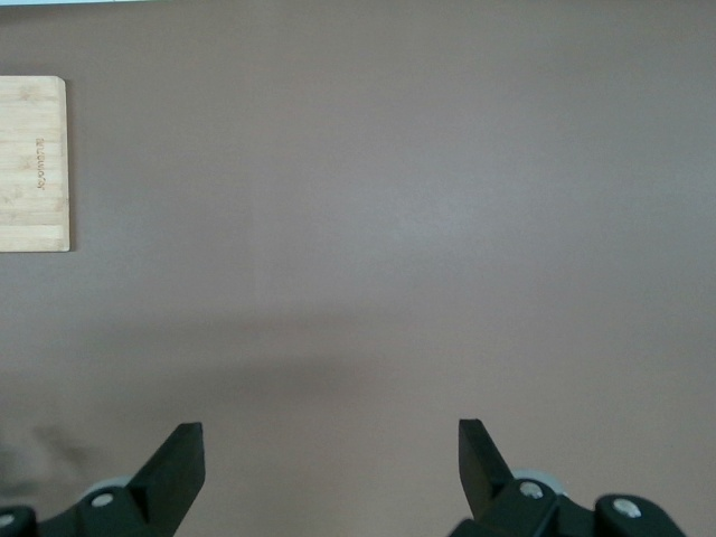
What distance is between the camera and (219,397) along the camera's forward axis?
0.62m

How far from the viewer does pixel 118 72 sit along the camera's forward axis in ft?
1.97

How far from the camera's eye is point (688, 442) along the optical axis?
2.002 ft

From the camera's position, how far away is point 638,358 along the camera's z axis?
0.61 meters

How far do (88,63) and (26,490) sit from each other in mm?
620

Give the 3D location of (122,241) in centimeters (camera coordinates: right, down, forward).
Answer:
(-33.8, -4.1, 60.9)

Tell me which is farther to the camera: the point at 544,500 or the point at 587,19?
the point at 587,19

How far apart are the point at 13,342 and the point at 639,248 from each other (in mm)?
899

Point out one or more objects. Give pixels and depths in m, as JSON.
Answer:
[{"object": "board", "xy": [34, 165], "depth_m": 0.592}]

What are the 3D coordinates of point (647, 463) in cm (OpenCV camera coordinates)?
(40.9, 27.6, 61.2)

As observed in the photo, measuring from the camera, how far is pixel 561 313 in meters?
0.61

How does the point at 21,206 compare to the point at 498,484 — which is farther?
the point at 21,206

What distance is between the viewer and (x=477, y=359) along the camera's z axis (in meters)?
0.61

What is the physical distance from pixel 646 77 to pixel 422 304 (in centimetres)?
43.9

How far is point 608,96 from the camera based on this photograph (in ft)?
1.94

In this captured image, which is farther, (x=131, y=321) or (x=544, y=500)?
(x=131, y=321)

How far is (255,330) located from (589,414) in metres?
0.49

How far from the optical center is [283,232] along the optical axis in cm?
60.6
